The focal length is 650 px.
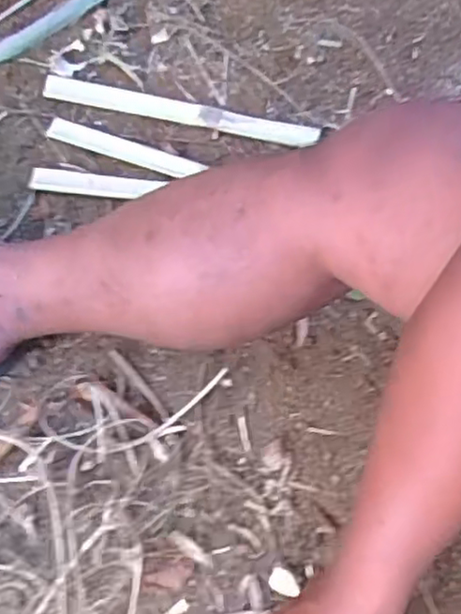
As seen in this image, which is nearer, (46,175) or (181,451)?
(181,451)

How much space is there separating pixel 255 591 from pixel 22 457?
24.2 centimetres

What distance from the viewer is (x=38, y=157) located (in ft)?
2.387

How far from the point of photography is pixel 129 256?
1.628 feet

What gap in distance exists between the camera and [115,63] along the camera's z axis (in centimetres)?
76.0

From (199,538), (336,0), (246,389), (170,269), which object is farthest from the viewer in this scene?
(336,0)

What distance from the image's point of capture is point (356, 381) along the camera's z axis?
622mm

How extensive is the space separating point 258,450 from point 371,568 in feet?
0.720

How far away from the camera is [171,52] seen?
0.775 m

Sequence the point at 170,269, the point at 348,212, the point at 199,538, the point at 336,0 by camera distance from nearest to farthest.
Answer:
the point at 348,212
the point at 170,269
the point at 199,538
the point at 336,0

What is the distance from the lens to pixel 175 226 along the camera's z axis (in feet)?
1.561

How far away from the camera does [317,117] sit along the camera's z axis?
0.744m

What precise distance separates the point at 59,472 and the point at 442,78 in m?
0.609

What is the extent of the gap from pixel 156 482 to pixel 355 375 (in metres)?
0.211

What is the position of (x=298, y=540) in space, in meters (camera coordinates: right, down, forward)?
(0.058, 0.198, 0.559)

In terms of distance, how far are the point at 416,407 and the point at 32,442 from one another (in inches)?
15.11

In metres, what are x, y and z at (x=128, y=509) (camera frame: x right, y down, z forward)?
(-0.089, 0.177, 0.575)

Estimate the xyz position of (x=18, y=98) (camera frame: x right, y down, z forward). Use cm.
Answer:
(-24.6, -24.1, 75.0)

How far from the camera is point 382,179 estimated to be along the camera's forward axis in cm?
40.2

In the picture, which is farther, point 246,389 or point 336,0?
point 336,0

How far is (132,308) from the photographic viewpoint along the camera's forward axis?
1.658 ft

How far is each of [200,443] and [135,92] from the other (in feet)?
1.336

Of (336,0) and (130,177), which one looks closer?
(130,177)
